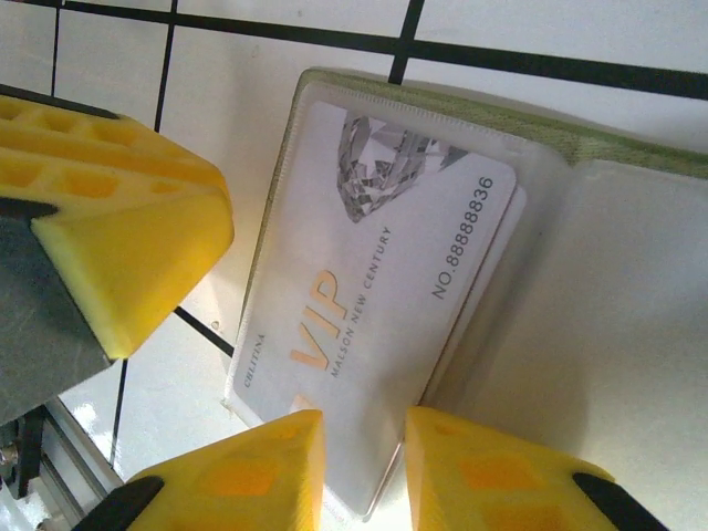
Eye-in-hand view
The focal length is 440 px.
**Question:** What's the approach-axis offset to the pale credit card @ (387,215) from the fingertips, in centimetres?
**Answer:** 2.1 centimetres.

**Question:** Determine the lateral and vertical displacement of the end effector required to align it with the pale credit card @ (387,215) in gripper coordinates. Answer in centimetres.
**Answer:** 0.5 centimetres to the right, then 4.1 centimetres up.

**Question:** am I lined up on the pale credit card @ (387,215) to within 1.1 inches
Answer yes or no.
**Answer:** No.

